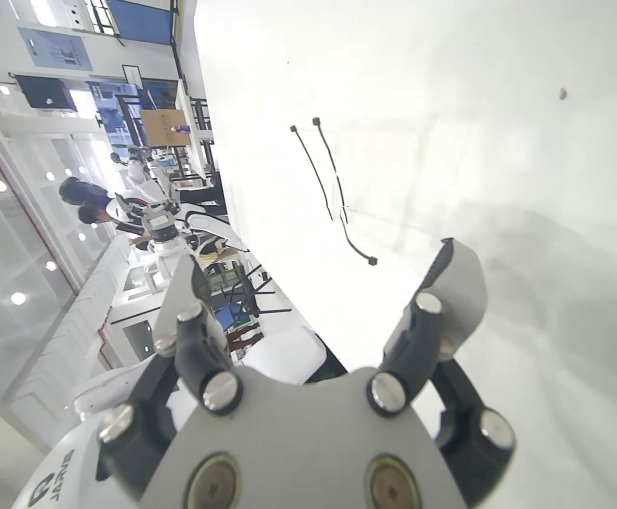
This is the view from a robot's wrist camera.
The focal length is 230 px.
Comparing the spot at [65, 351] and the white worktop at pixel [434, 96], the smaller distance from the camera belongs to the white worktop at pixel [434, 96].
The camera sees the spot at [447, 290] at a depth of 3.0 inches.
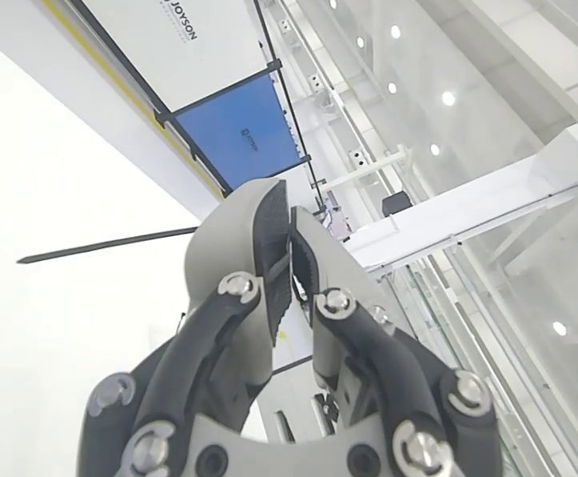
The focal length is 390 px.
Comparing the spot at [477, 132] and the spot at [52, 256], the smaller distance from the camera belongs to the spot at [52, 256].
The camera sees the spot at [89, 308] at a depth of 15.3 inches.
